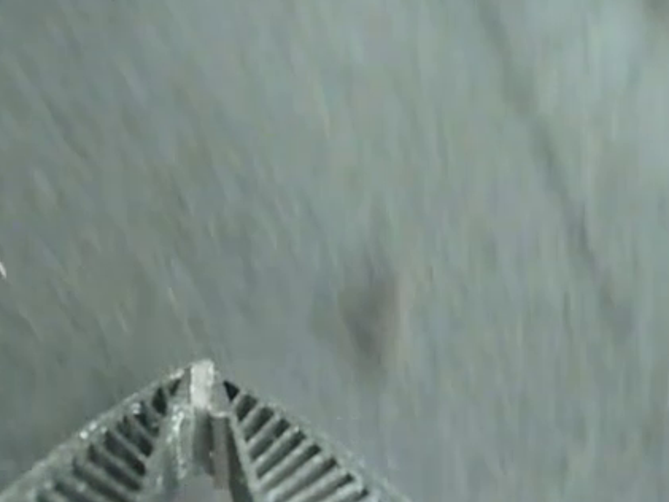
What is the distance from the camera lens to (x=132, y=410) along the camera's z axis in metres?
0.112

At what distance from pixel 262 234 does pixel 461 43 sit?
71mm

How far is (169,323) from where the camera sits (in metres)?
0.164

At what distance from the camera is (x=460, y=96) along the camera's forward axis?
0.609 ft

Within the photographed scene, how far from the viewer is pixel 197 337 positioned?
165mm

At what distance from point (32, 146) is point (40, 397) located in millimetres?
59

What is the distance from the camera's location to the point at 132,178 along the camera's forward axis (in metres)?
0.169

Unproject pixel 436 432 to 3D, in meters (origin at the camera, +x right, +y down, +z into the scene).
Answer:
(0.024, 0.043, 0.170)

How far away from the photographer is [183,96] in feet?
0.573

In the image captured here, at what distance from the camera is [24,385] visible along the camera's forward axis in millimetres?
156

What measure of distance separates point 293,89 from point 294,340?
0.203 feet

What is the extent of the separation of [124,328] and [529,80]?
0.388 ft

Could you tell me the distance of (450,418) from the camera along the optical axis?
17.1 centimetres

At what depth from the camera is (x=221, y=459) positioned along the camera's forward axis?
0.378ft

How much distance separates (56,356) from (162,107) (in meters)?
0.064

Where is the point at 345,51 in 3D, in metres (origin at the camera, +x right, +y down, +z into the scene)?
(0.003, -0.050, 0.183)

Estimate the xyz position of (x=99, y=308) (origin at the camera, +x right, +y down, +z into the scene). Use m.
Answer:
(-0.054, 0.013, 0.162)

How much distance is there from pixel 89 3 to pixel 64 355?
8.6cm
